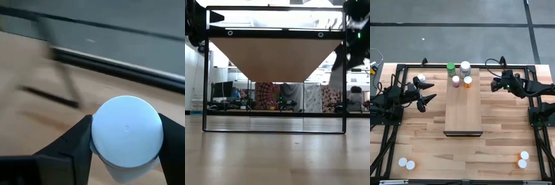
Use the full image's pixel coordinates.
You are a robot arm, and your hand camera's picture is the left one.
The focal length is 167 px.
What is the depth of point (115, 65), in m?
0.339
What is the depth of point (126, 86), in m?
0.330
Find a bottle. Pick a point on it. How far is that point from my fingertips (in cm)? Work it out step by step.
Where the fingertips would meet: pixel (125, 121), depth ≈ 10.9 cm
Bottle: pixel (127, 135), depth ≈ 8.7 cm
Forward = object depth - fingertip depth = 8.7 - 10.9 = -2.2 cm
Right of the fingertips ≈ -0.1 cm
Down from the fingertips ≈ 0.3 cm
Total distance = sqrt(forward^2 + right^2 + down^2) = sqrt((-2.2)^2 + (-0.1)^2 + 0.3^2) = 2.2 cm
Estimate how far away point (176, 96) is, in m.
0.306
